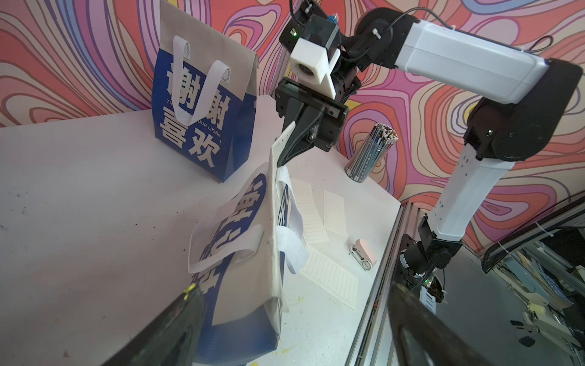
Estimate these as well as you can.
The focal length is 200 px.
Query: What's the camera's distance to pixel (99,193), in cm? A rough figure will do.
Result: About 36 cm.
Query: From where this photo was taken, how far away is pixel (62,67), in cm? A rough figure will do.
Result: About 40 cm.
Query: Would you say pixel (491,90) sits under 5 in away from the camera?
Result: No.
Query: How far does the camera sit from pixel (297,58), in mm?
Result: About 208 mm.
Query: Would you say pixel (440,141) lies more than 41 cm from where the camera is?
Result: Yes.
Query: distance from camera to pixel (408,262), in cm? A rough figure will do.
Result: About 53 cm.
